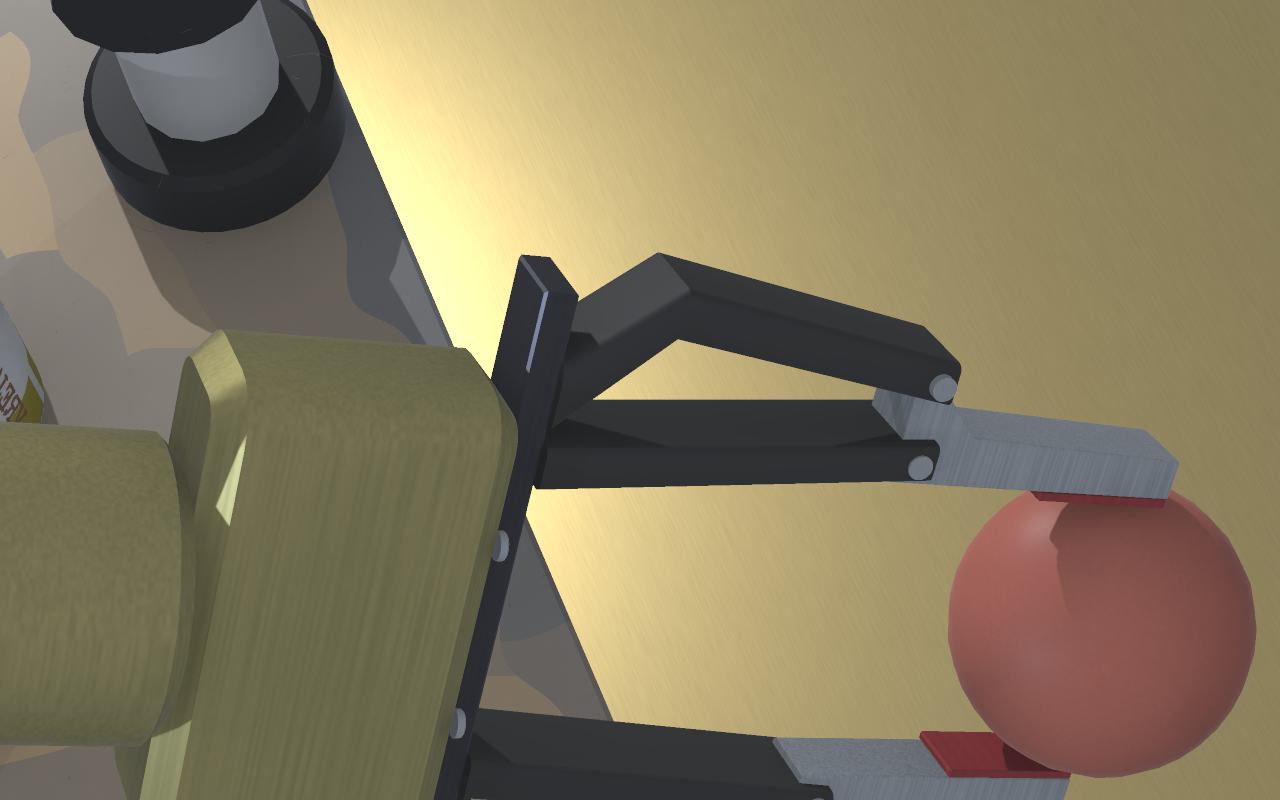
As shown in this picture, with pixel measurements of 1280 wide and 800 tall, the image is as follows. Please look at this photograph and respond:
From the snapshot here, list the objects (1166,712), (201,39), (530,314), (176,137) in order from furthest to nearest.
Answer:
1. (176,137)
2. (201,39)
3. (1166,712)
4. (530,314)

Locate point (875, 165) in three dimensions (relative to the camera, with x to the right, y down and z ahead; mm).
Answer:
(164, -163, 1912)

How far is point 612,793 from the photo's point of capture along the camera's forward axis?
0.480 metres

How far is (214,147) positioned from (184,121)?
15 millimetres

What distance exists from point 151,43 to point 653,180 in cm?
101.3

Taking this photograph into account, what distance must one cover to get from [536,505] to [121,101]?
827mm

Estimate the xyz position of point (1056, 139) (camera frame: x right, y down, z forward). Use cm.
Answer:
(29.0, -18.1, 191.2)

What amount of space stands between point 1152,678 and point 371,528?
146mm

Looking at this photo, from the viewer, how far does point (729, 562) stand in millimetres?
1774

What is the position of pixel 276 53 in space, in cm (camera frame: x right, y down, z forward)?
(-13.3, -12.7, 100.5)

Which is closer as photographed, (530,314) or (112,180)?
(530,314)

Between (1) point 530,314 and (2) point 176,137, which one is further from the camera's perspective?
(2) point 176,137

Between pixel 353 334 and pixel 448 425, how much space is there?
22.32 inches

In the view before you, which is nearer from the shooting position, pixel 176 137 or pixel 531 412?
pixel 531 412

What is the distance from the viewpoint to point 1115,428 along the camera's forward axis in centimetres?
50.0

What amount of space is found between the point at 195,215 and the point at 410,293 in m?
0.084

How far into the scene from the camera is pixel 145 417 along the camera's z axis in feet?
3.219

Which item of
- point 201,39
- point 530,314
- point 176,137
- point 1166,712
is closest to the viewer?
point 530,314

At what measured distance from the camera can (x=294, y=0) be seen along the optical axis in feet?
3.496

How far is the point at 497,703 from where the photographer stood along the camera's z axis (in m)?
0.919

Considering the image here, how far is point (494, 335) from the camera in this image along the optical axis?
1.867 meters

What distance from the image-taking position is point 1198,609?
1.602ft

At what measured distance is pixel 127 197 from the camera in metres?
1.015
